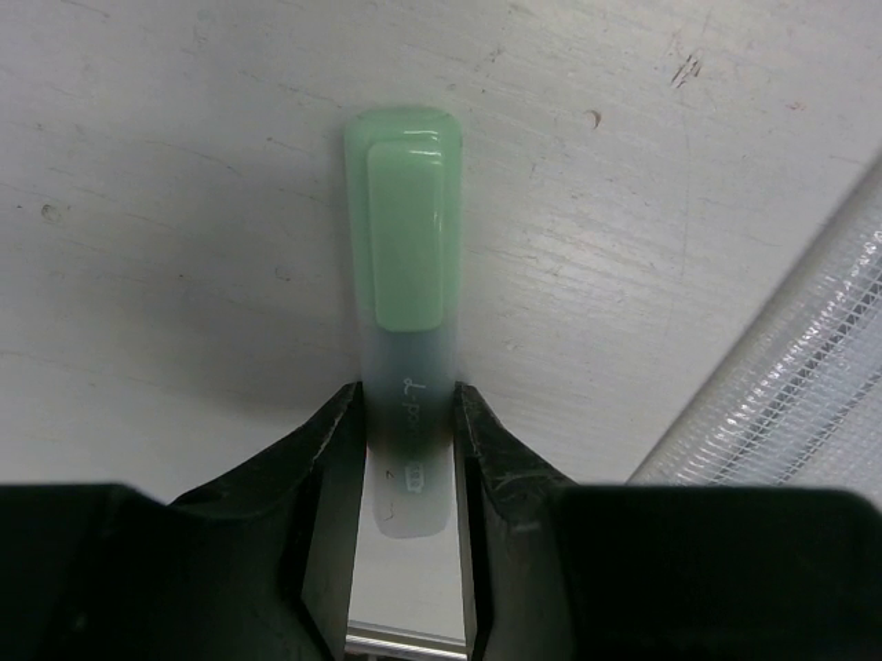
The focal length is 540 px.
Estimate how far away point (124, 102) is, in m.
0.111
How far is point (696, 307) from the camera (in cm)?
13.5
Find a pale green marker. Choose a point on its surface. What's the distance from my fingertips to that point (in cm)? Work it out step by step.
Where the fingertips would meet: at (411, 396), depth ~ 14.9 cm
Pale green marker: at (403, 150), depth ~ 10.5 cm
Ahead = object depth - fingertip depth = 10.5 - 14.9 = -4.4 cm
Right of the fingertips ~ 0.0 cm
Down from the fingertips ~ -5.3 cm
Straight-line distance = sqrt(ahead**2 + right**2 + down**2) = sqrt((-4.4)**2 + 0.0**2 + (-5.3)**2) = 6.9 cm
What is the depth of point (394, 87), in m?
0.110
